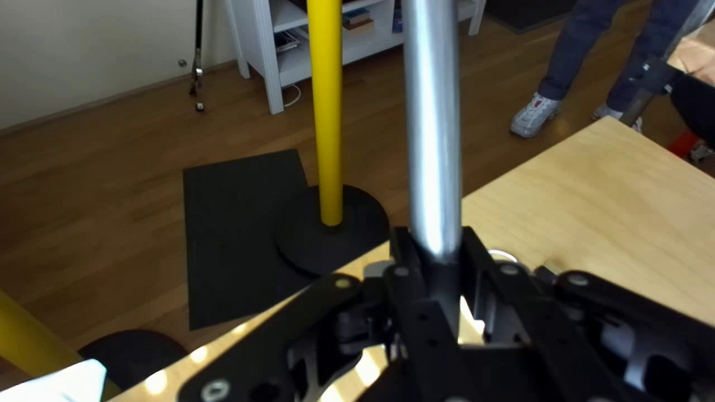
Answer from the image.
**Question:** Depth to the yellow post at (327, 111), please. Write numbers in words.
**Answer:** Eight hundred eighty-two millimetres.

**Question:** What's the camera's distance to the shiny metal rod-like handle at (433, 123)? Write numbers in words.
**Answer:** One hundred thirty-nine millimetres.

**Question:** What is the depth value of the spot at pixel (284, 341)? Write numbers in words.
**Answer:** Ninety-six millimetres.

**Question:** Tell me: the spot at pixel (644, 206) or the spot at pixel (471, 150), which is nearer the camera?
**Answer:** The spot at pixel (644, 206).

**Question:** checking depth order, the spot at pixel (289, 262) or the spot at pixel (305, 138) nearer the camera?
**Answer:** The spot at pixel (289, 262).

